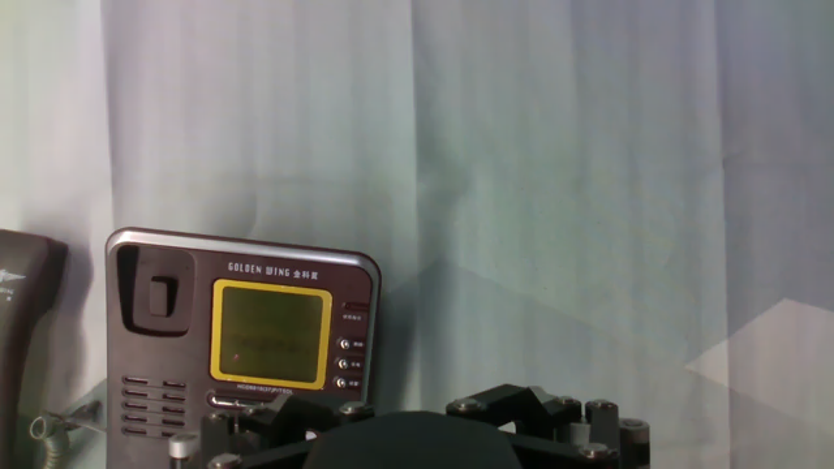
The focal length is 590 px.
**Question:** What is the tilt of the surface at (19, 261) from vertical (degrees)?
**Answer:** 73

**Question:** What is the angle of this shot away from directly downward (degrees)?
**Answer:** 1

